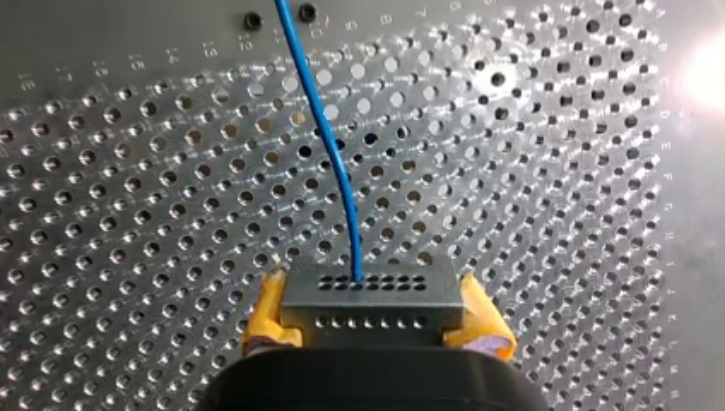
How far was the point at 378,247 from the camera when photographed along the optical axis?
323 millimetres

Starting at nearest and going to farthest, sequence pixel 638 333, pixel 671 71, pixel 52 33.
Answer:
pixel 52 33 → pixel 671 71 → pixel 638 333

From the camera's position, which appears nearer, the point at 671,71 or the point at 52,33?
the point at 52,33

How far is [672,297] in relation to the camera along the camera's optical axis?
1.150ft

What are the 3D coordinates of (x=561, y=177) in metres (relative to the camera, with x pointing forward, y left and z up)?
(0.323, -0.123, 0.027)

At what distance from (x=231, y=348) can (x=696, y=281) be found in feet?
1.025

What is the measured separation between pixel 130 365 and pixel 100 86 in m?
0.170

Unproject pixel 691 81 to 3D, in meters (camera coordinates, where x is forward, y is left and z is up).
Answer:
(0.317, -0.201, 0.085)

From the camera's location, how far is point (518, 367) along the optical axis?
1.165 feet

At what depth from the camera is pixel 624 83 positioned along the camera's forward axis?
12.34 inches

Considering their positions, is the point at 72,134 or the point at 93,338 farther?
the point at 93,338

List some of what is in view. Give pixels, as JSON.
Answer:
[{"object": "blue cable", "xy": [330, 136]}, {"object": "grey metal connector", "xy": [368, 290]}]

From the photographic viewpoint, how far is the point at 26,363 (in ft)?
1.038

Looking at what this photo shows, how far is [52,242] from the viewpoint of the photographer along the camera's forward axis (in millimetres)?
302

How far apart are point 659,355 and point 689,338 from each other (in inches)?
0.96

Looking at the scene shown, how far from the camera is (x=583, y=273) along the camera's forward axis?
340 mm

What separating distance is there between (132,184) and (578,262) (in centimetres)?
28.2

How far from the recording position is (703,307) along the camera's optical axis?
0.355m
